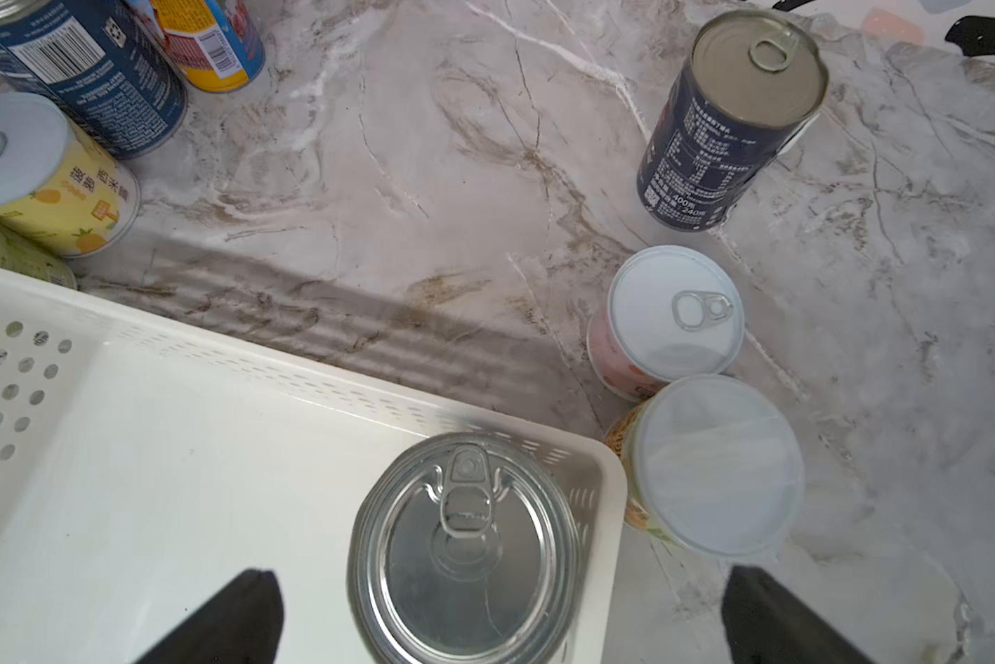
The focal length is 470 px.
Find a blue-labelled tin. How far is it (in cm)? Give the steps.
Pixel: (746, 95)
Endpoints: (669, 95), (783, 150)
Span in pixels = √((783 − 669)² + (150 − 95)²) = 127 px
Actual span ≈ 6.9 cm
Depth = focal length × actual span ÷ span in pixels = 470 × 6.9 ÷ 127 = 25.5 cm
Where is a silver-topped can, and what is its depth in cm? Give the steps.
Pixel: (465, 546)
Endpoints: (348, 567), (578, 567)
Span in pixels = 578 − 348 = 230 px
Actual span ≈ 8.4 cm
Depth = focal length × actual span ÷ span in pixels = 470 × 8.4 ÷ 230 = 17.2 cm
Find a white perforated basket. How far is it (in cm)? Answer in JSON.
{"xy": [86, 455], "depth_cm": 28.2}
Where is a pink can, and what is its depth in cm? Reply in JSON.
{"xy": [666, 329], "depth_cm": 25.7}
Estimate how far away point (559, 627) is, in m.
0.167
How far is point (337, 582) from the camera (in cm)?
26.7
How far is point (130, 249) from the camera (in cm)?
32.7
